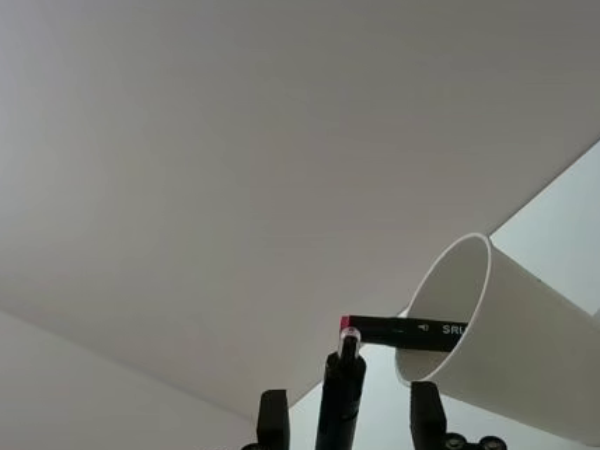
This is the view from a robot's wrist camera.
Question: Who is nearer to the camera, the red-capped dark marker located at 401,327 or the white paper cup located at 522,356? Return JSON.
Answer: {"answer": "white paper cup"}

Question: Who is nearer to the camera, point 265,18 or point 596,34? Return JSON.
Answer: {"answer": "point 596,34"}

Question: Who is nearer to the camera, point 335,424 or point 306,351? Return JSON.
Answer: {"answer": "point 335,424"}

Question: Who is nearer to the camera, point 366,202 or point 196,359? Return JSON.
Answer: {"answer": "point 366,202"}

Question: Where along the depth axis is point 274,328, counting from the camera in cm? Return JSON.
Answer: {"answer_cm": 79.1}

